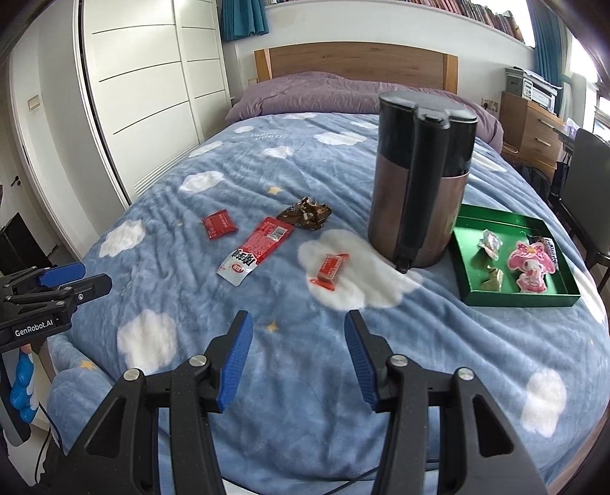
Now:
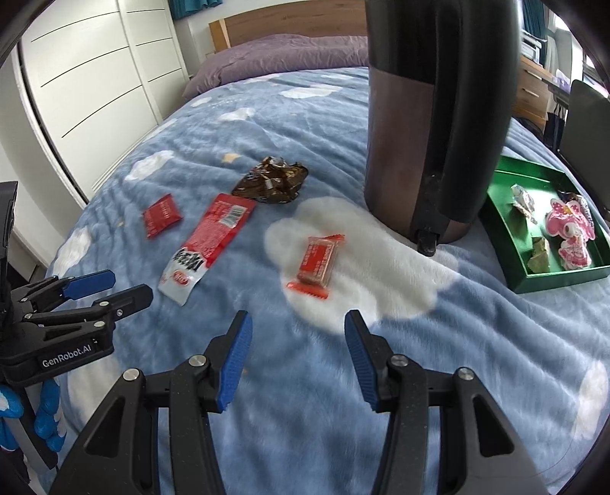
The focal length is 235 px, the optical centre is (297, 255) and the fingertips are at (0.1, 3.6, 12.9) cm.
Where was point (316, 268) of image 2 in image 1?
[329, 272]
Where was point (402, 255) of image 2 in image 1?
[383, 270]
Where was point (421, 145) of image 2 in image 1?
[400, 203]
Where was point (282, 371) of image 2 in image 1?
[301, 328]
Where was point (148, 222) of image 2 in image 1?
[210, 227]
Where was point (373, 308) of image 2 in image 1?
[362, 300]
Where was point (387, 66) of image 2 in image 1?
[385, 153]
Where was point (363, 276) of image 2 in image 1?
[357, 279]
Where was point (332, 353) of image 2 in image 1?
[333, 321]
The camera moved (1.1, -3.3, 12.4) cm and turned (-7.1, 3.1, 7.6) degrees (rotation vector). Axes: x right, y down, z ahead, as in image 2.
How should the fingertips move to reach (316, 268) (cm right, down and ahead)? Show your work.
Match in image 1: (329, 272)
Lens distortion: small
Corrected for the turn = (329, 272) rotated by (7.1, -3.1, -7.6) degrees = (316, 239)
Disparity in y = 239 - 268 = -29 px
Pixels from centre = 239 - 255 = -16 px
Depth = (focal length * move down - pixels from centre * move ahead) / disparity = (235 * (-3.3) - (-16) * 12.4) / (-29) = (-775.5 - (-198.4)) / (-29) = -577.1 / (-29) = 19.9 cm
Right of the camera = (x - centre x) * depth / focal length = (316 - 297) * 19.9 / 235 = 1.6 cm
Down from the camera = (y - centre y) * depth / focal length = (268 - 255) * 19.9 / 235 = 1.1 cm
Offset = (right, down, depth) - fingertips = (1.6, 1.1, 19.9) - (0.1, 3.6, 12.9) = (1.5, -2.5, 7.0) cm
Would closing now pinch that exact spot? no
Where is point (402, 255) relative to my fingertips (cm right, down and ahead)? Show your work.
Match in image 1: (383, 270)
Lens distortion: small
Corrected for the turn = (383, 270) rotated by (7.1, -3.1, -7.6) degrees = (368, 230)
Disparity in x = 368 - 402 = -34 px
Pixels from centre = 368 - 297 = 71 px
Depth = (focal length * move right - pixels from centre * move ahead) / disparity = (235 * 1.1 - 71 * 12.4) / (-34) = (258.5 - 880.4) / (-34) = -621.9 / (-34) = 18.3 cm
Right of the camera ~ 8.7 cm
Down from the camera ~ 0.0 cm
Offset = (right, down, depth) - fingertips = (8.7, 0.0, 18.3) - (0.1, 3.6, 12.9) = (8.6, -3.6, 5.4) cm
Would closing now pinch that exact spot? no
